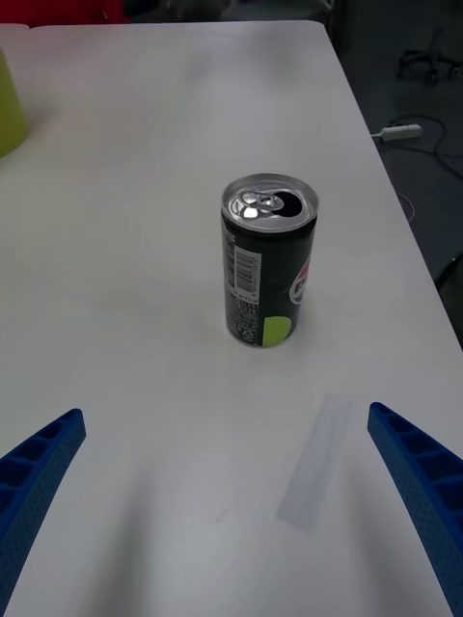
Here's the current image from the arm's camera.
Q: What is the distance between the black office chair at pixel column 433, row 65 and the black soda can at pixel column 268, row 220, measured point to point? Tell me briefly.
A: Around 320.7 cm.
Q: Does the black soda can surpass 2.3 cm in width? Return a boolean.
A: True
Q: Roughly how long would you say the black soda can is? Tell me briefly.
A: Around 11.0 cm long.
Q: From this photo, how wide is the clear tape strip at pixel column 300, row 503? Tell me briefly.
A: Around 1.9 cm, I'd say.
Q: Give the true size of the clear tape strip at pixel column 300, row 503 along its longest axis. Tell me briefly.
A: close to 8.0 cm
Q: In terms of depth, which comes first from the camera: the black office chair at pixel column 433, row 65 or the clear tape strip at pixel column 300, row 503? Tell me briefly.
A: Should be the clear tape strip.
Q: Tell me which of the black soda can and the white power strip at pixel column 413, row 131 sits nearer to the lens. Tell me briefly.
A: The nearer one is the black soda can.
